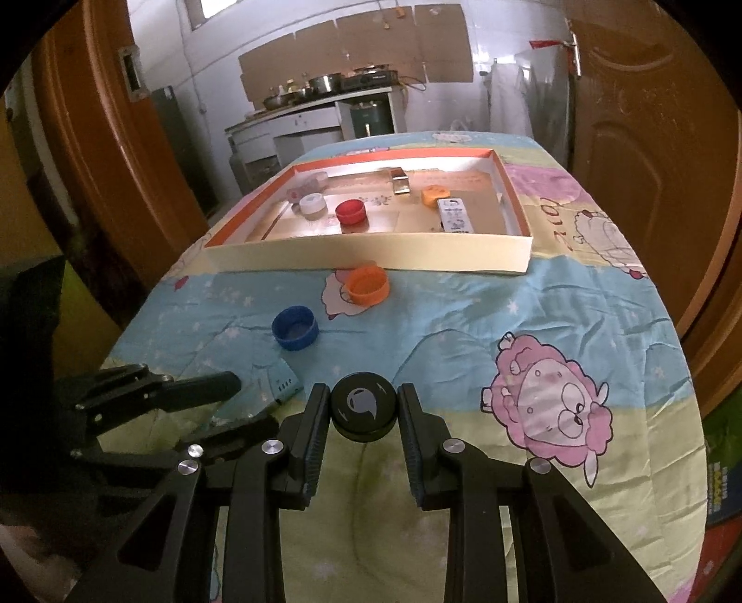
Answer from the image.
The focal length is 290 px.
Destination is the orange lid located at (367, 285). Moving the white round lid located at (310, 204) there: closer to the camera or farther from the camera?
closer

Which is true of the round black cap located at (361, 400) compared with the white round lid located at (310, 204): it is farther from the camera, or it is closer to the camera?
closer

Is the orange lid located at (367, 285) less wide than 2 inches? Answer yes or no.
yes

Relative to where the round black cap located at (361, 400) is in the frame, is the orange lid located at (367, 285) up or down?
up

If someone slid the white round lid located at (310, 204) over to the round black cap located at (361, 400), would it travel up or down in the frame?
down

